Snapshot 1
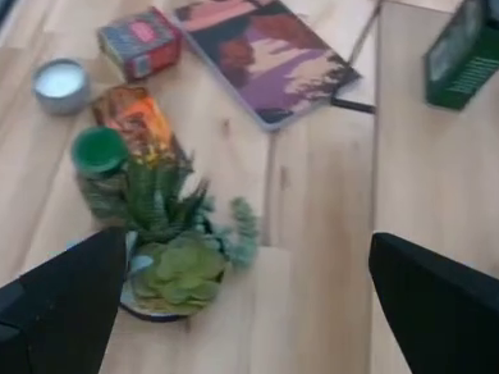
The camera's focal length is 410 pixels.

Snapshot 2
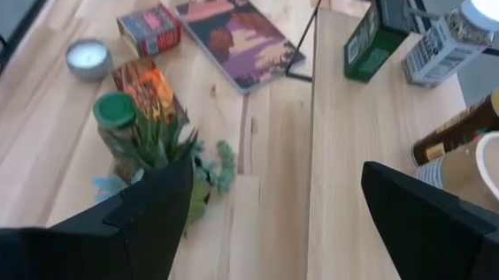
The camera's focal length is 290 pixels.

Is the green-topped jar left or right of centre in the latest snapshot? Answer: left
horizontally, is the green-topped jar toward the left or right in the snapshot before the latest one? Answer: left
